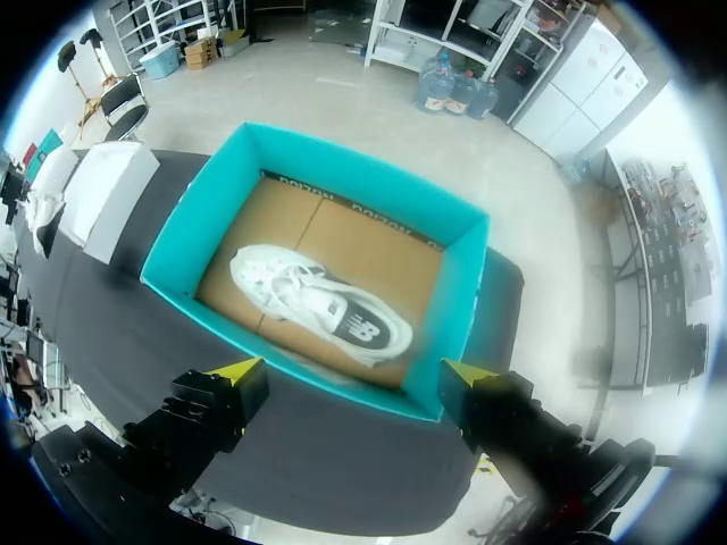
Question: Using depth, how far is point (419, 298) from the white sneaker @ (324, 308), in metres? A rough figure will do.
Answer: Roughly 0.19 m.

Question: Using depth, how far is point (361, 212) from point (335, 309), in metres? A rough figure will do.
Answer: Roughly 0.21 m.

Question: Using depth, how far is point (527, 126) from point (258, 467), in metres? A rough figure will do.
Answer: Roughly 3.07 m.

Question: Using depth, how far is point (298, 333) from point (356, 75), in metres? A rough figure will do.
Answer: Roughly 2.40 m.

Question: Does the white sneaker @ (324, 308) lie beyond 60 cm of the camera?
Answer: no

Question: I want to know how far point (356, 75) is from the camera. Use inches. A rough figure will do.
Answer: Depth: 68 in.

